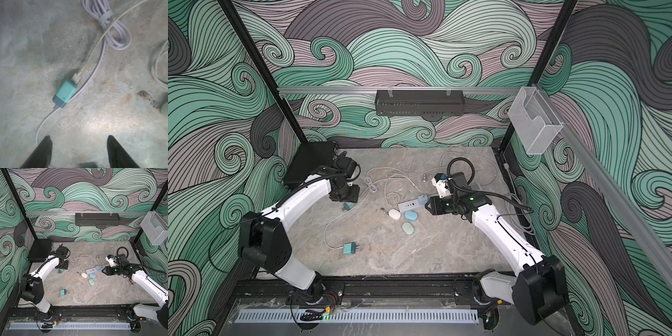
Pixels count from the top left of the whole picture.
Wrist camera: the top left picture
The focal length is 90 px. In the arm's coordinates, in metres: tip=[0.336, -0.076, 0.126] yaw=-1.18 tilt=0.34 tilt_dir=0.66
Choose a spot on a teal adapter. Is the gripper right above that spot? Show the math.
Teal adapter: pixel (65, 96)
Going straight down, the gripper lands at: (83, 101)
Offset right in the image ≈ -0.032 m
Offset up in the image ≈ 0.022 m
Image right, in the arm's axes = (cos(yaw), sin(yaw)) = (cos(-1.18), sin(-1.18)) = (0.381, -0.925)
Image up, in the arm's axes = (-sin(yaw), cos(yaw)) = (0.925, 0.381)
Move = offset right · image right + offset up · image up = -0.032 · (0.381, -0.925) + 0.022 · (0.925, 0.381) = (0.008, 0.038) m
Goal = tip + move = (0.336, -0.076) + (0.008, 0.038) = (0.344, -0.038) m
Length of the move = √(0.008² + 0.038²) = 0.039 m
Lined up (within 0.02 m)? 0.039 ≥ 0.02, so no
